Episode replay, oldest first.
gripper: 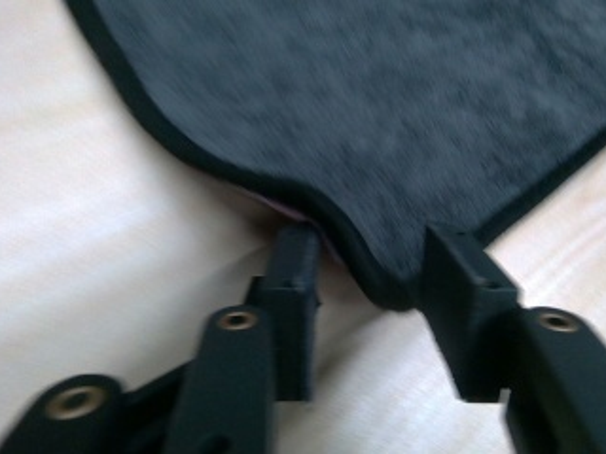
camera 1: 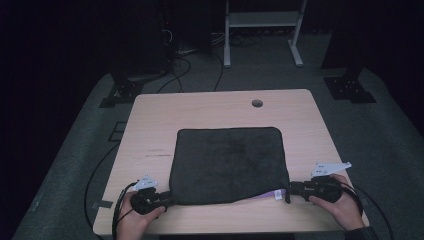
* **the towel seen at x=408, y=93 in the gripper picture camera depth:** 178 millimetres
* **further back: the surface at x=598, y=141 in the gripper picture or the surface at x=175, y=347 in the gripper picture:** the surface at x=598, y=141 in the gripper picture
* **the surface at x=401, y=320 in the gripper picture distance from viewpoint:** 128 millimetres
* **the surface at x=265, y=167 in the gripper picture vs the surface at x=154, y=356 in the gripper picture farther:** the surface at x=265, y=167 in the gripper picture
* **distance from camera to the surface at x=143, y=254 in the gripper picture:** 124 millimetres
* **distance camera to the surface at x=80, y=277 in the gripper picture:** 118 millimetres
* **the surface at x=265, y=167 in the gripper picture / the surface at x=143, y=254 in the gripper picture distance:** 50 millimetres
